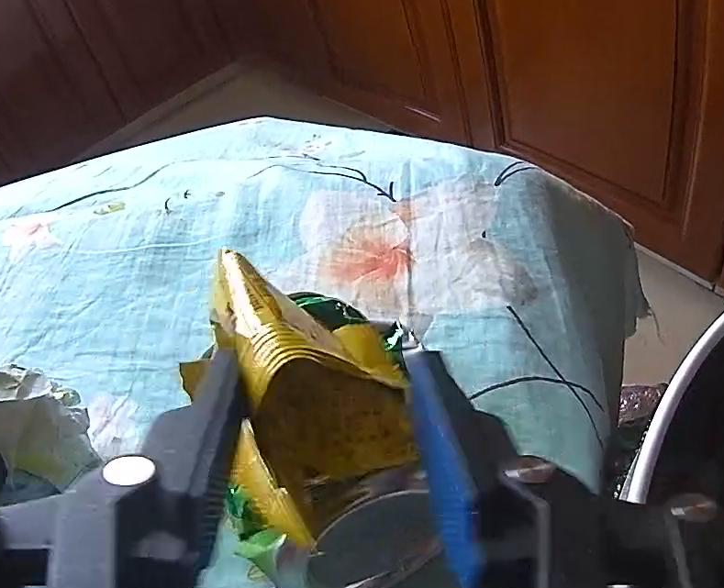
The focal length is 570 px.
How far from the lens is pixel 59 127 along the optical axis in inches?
48.32

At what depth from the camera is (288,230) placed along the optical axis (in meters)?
0.25

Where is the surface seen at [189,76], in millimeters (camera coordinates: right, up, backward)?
(-452, 565, -1358)

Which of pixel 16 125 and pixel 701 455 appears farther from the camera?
pixel 16 125

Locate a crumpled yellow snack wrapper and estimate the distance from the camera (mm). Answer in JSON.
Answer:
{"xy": [321, 387], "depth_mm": 117}

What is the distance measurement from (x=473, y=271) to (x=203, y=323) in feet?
0.36

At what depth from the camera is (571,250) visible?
0.23m

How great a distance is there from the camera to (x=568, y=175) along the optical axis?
756 millimetres

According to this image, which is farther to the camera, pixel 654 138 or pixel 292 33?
pixel 292 33

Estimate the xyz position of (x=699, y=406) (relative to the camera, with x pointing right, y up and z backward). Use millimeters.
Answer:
(98, -35, -141)

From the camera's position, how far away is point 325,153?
0.29 meters

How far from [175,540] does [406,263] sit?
6.39 inches

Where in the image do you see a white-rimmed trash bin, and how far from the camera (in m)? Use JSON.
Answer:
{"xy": [678, 379], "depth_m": 0.137}

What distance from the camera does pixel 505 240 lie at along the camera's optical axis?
0.22 m

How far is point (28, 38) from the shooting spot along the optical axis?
1.06 metres

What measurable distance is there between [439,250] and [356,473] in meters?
0.12

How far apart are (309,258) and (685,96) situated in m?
0.50

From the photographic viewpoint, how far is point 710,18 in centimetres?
42.3
